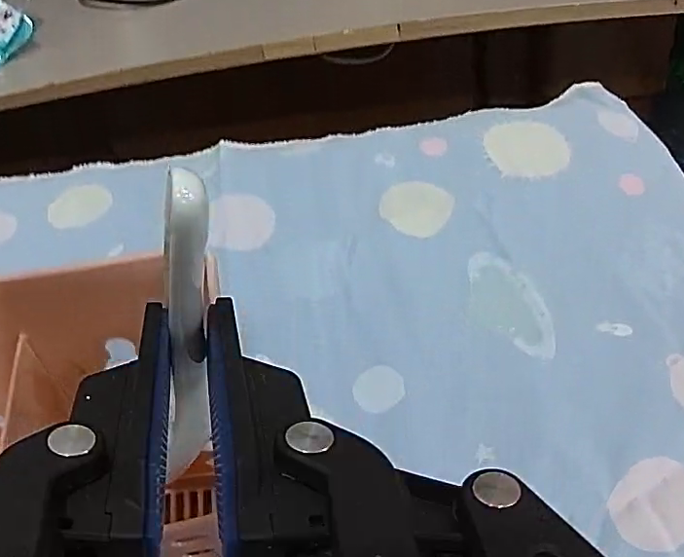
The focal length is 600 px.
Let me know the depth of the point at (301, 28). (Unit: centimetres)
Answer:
The depth is 47.3 centimetres.
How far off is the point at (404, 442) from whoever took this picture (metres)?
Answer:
0.261 metres from the camera.
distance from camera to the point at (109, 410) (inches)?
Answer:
3.3 inches or so.
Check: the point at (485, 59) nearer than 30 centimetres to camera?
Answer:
No.
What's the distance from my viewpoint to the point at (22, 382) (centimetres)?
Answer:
About 15.7 centimetres.
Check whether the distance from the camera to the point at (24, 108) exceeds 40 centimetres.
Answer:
Yes.
